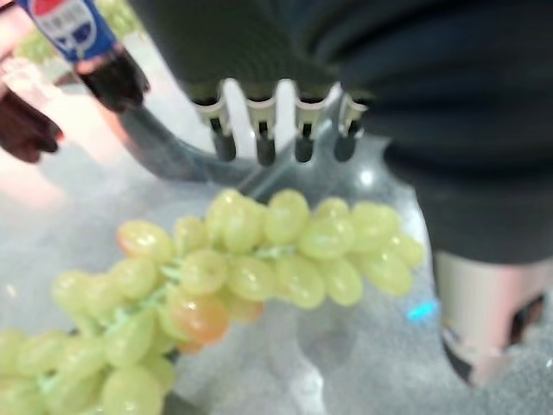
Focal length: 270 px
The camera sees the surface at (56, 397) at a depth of 13.0 cm.
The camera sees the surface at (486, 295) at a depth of 7.5 cm.
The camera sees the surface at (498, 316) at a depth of 7.9 cm.
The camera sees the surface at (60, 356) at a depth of 13.6 cm.
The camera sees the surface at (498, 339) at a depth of 8.3 cm.
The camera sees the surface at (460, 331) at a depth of 8.7 cm.
